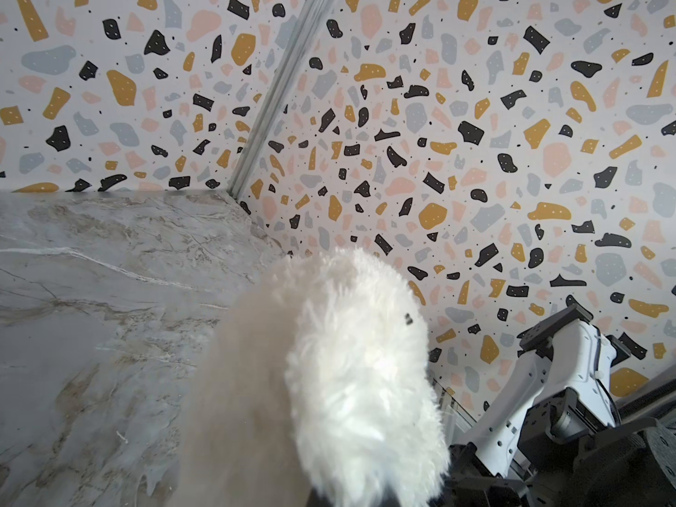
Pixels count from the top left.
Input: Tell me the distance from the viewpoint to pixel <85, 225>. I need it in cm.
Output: 53.6 centimetres.
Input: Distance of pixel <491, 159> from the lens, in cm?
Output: About 66.7 centimetres from the camera.
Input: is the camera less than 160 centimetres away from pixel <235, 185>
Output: yes
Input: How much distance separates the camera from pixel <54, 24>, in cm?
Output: I'd say 44.9 centimetres.
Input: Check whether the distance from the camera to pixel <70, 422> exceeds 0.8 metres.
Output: no
